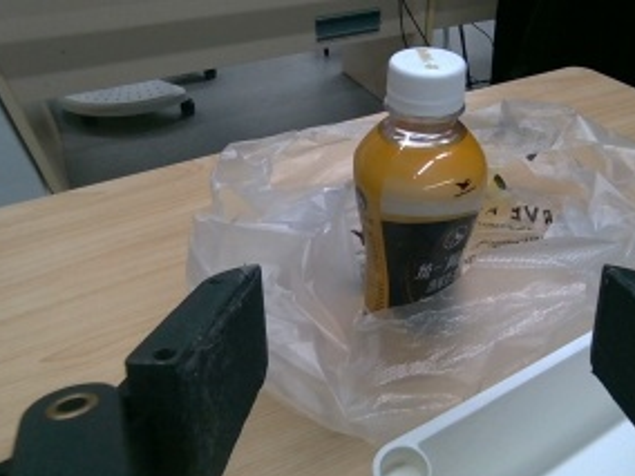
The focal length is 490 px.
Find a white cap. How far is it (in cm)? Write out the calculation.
Pixel: (425, 70)
Edges: (389, 79), (464, 84)
Apparent span = sqrt((464 - 389)^2 + (84 - 79)^2) = 75 px
Actual span: about 2.8 cm
Distance = focal length * actual span / apparent span = 490 * 2.8 / 75 = 18.3 cm
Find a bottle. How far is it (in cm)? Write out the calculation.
Pixel: (419, 153)
Edges: (356, 182), (486, 171)
Apparent span = sqrt((486 - 356)^2 + (182 - 171)^2) = 130 px
Actual span: about 5.3 cm
Distance = focal length * actual span / apparent span = 490 * 5.3 / 130 = 20.0 cm
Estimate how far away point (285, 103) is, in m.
1.876
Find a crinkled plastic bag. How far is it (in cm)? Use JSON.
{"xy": [595, 202], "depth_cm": 33.2}
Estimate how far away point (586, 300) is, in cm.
19.3
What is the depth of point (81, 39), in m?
1.144
